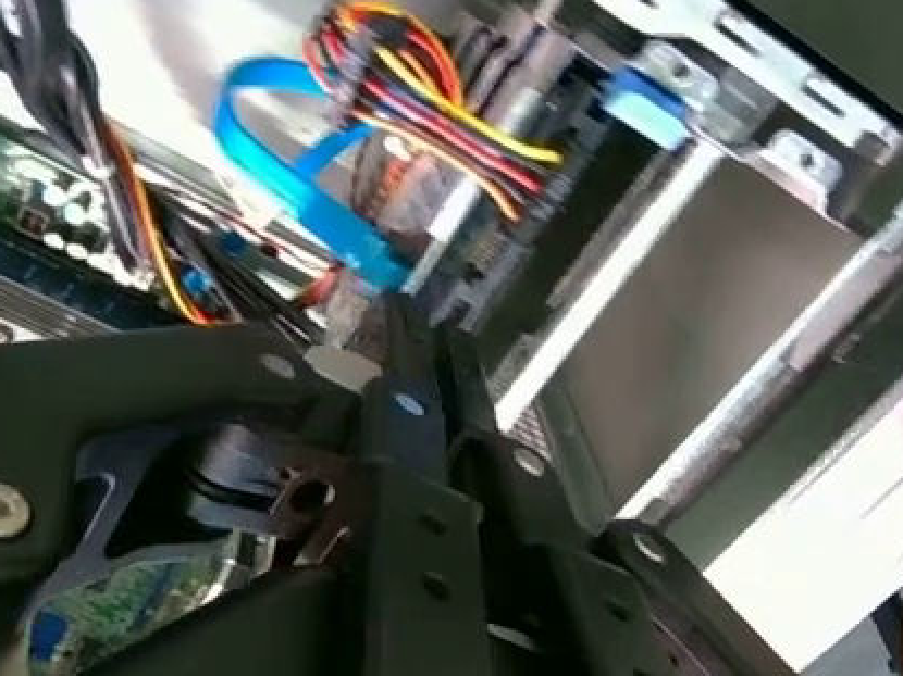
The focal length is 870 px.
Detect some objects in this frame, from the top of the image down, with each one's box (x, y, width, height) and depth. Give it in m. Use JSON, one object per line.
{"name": "multicolored power cable", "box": [302, 0, 259, 220], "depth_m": 0.178}
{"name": "blue plastic latch", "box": [603, 67, 85, 83], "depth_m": 0.170}
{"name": "black cable bundle", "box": [165, 209, 151, 137], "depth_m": 0.289}
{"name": "blue plastic latch", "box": [181, 267, 28, 31], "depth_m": 0.308}

